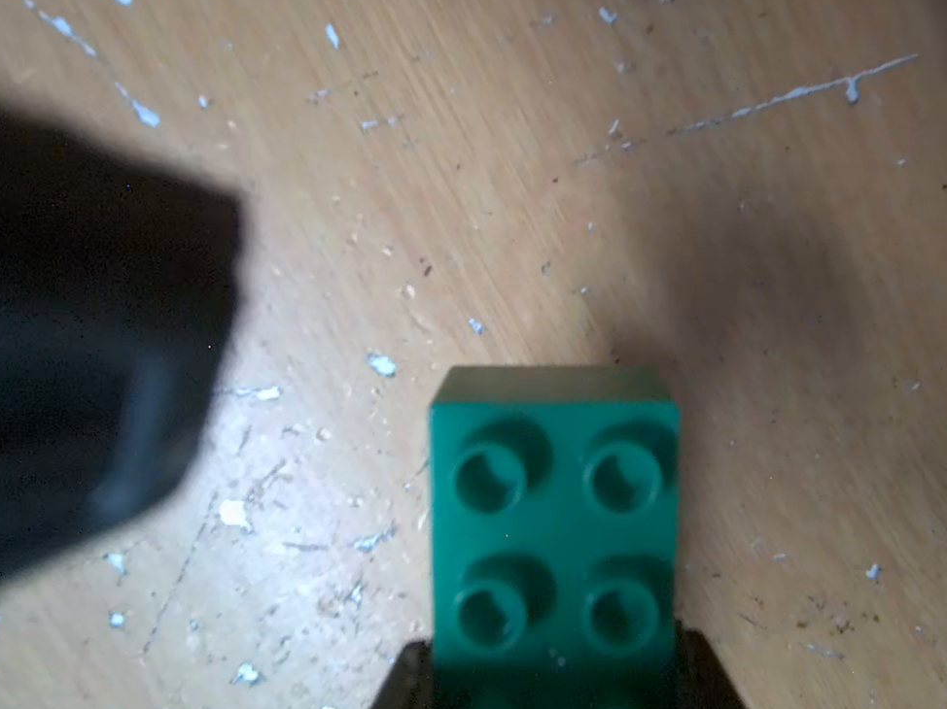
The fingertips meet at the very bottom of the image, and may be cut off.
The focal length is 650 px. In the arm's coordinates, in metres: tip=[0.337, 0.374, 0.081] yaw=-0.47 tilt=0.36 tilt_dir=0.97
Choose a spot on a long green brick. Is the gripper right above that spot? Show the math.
Long green brick: pixel (554, 523)
Going straight down, the gripper lands at: (529, 677)
Gap right in the image ~ 0.003 m
Gap up in the image ~ 0.027 m
Image right, in the arm's axes = (cos(yaw), sin(yaw)) = (cos(-0.47), sin(-0.47)) = (0.892, -0.453)
Image up, in the arm's axes = (-sin(yaw), cos(yaw)) = (0.453, 0.892)
Move = gap right * image right + gap up * image up = 0.003 * (0.892, -0.453) + 0.027 * (0.453, 0.892) = (0.015, 0.023) m
Goal = tip + move = (0.337, 0.374) + (0.015, 0.023) = (0.352, 0.397) m
Distance to move = sqrt(0.015**2 + 0.023**2) = 0.027 m
Lined up (within 0.02 m)? 0.027 >= 0.02, so no
